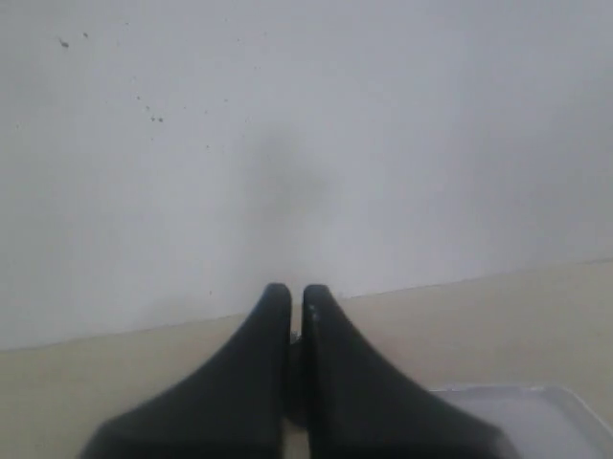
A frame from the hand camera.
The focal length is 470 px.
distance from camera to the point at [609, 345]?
62.3 centimeters.
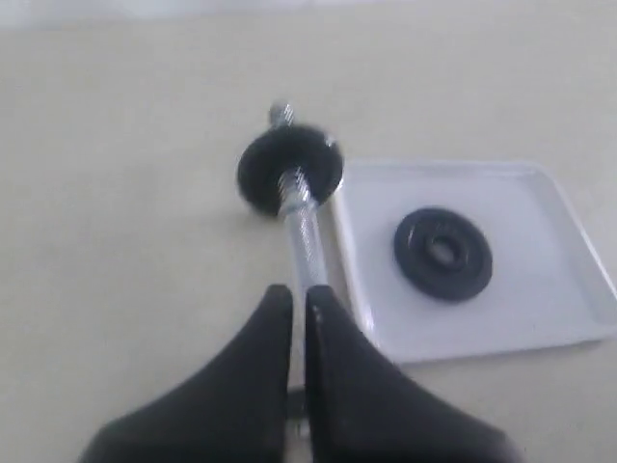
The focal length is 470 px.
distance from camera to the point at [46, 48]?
51.5 centimeters.
